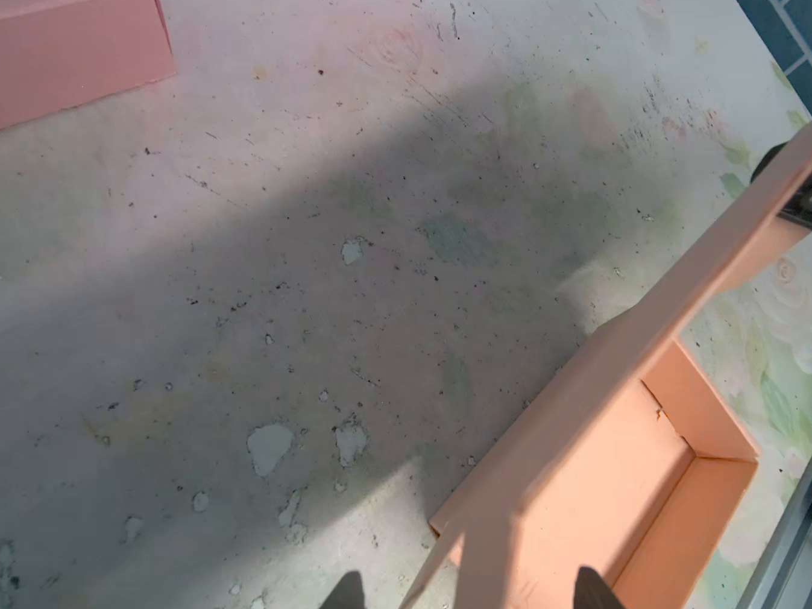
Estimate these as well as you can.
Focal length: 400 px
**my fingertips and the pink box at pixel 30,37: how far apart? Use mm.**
Something like 243 millimeters.

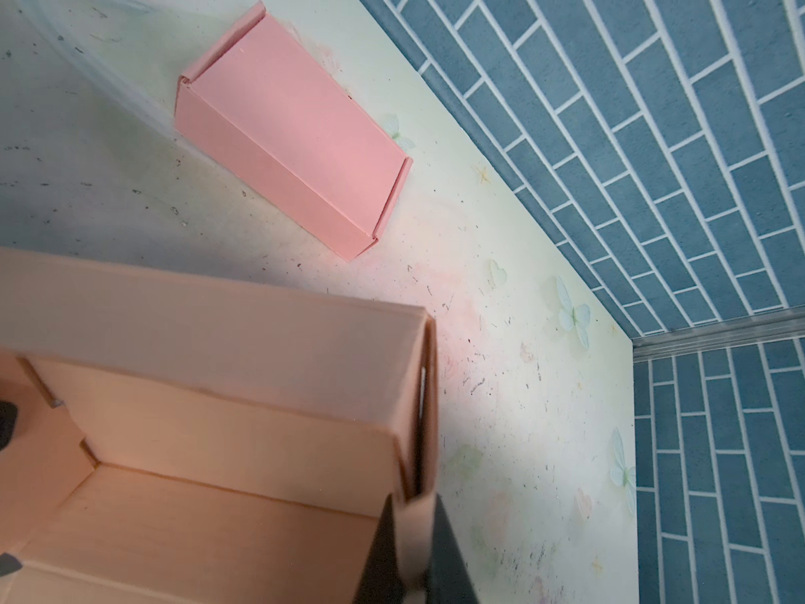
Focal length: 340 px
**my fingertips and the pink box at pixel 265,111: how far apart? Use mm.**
Something like 249 millimeters.

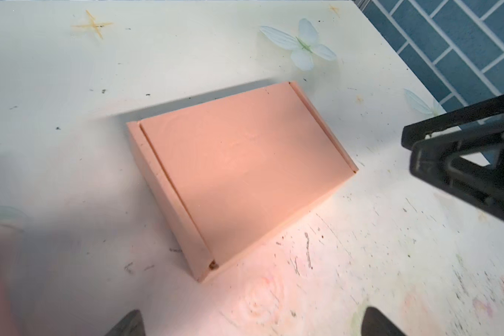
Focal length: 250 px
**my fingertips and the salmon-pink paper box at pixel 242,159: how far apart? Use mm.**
Something like 106 millimeters.

